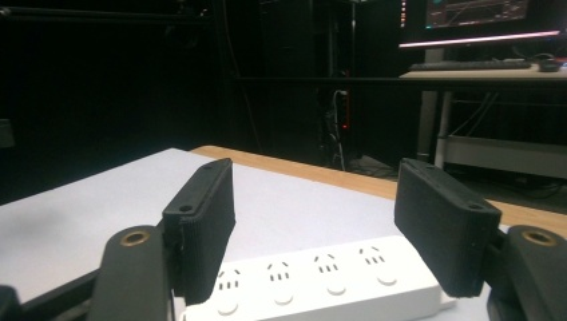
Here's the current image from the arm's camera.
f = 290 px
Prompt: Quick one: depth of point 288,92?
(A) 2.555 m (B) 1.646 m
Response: (B) 1.646 m

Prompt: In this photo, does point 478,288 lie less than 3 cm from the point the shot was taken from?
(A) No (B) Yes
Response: (A) No

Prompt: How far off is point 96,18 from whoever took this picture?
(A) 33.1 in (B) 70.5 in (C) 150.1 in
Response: (A) 33.1 in

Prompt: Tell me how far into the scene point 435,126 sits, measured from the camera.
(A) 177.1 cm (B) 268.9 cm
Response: (A) 177.1 cm

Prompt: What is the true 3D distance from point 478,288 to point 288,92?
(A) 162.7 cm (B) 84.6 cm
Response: (A) 162.7 cm

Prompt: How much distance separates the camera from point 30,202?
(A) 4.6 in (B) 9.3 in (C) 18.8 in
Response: (C) 18.8 in

